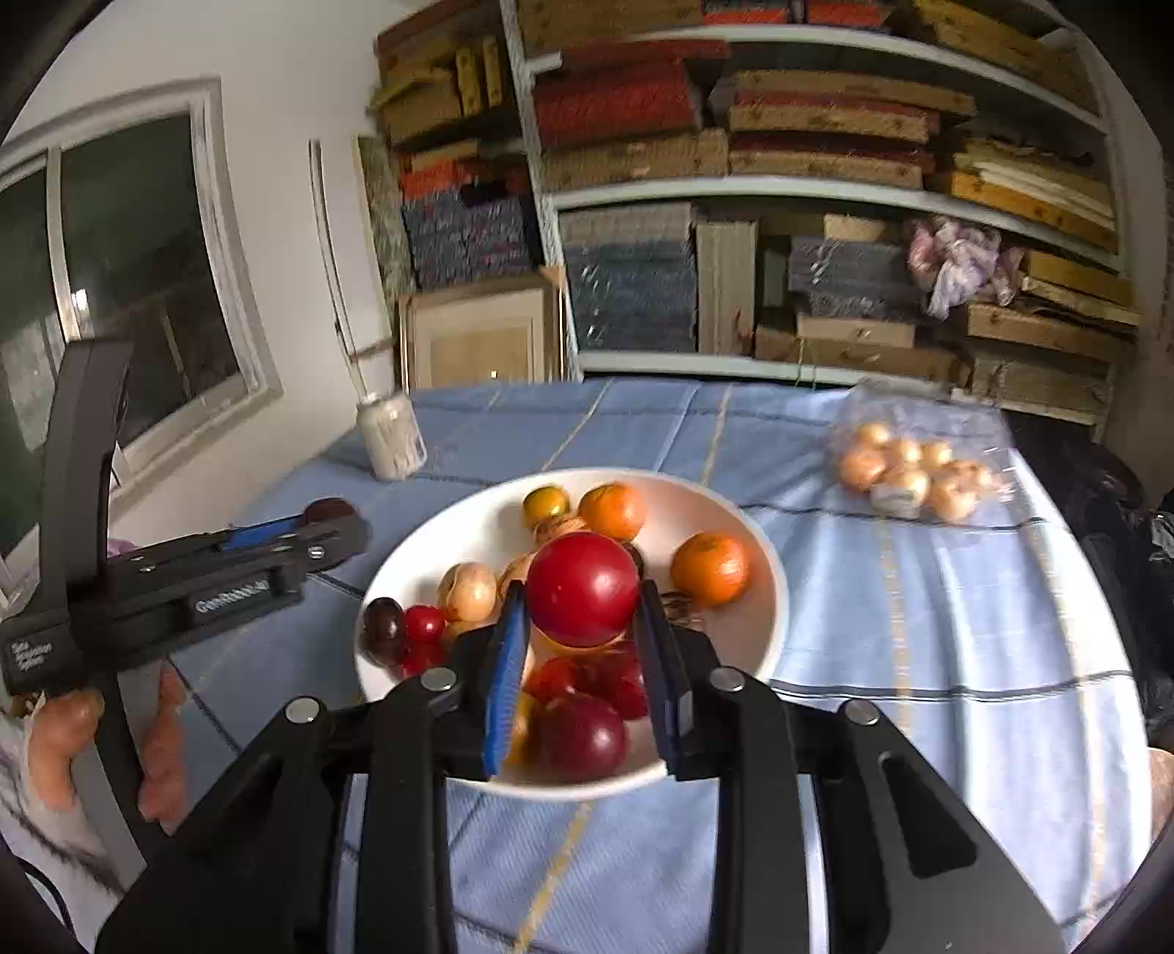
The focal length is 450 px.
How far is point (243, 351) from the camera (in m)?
1.079
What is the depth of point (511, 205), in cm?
125.8
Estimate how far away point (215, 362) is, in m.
1.014
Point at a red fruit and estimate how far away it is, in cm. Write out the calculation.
Location: (584, 588)
Opposite edges: (565, 646), (598, 534)
Size in the image = √((598 - 565)² + (646 - 534)²) = 117 px
Real size ≈ 3.2 cm
Distance = focal length × real size / size in the image = 450 × 3.2 / 117 = 12.3 cm
